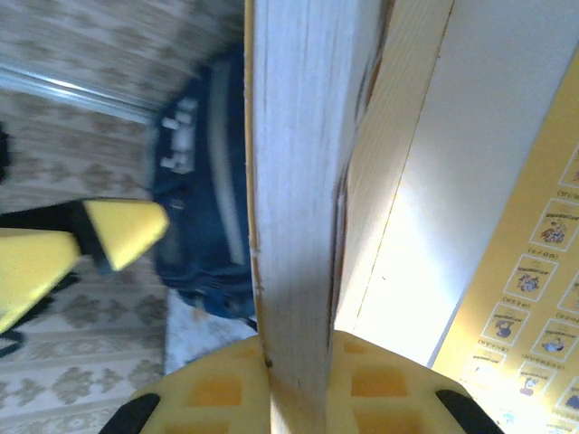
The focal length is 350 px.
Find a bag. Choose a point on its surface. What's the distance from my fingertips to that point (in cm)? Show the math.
Where the fingertips would meet: pixel (296, 351), depth: about 9.3 cm
Bag: pixel (202, 253), depth: about 43.0 cm
Forward = object depth - fingertip depth = 43.0 - 9.3 = 33.7 cm
Right of the fingertips: about -11.1 cm
Down from the fingertips: about 0.9 cm
Total distance = sqrt(forward^2 + right^2 + down^2) = sqrt(33.7^2 + (-11.1)^2 + 0.9^2) = 35.5 cm
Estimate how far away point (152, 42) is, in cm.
62.9
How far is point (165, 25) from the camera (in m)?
0.590
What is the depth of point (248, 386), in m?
0.066
